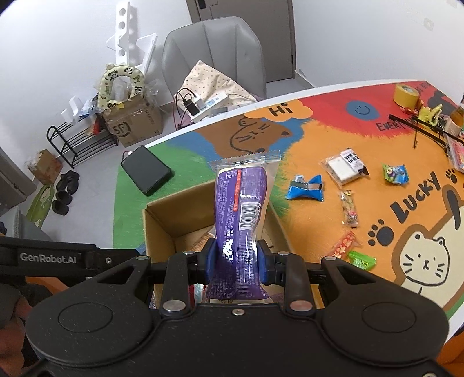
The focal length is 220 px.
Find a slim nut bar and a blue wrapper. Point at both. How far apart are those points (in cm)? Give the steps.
Slim nut bar: pixel (349, 210), depth ≈ 30.2 cm
Blue wrapper: pixel (304, 188), depth ≈ 33.0 cm
Offset across the image ≈ 7.4 cm
Depth offset = 33.0 - 30.2 = 2.8 cm
Distance = sqrt(offset across the image^2 + depth offset^2) = sqrt(7.4^2 + 2.8^2) = 7.9 cm
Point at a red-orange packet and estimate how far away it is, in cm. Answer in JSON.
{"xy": [343, 244], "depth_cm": 26.8}
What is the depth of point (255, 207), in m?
0.14
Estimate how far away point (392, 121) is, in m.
0.42
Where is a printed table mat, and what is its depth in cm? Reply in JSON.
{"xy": [319, 139], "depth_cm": 41.8}
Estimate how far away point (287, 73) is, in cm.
187.6
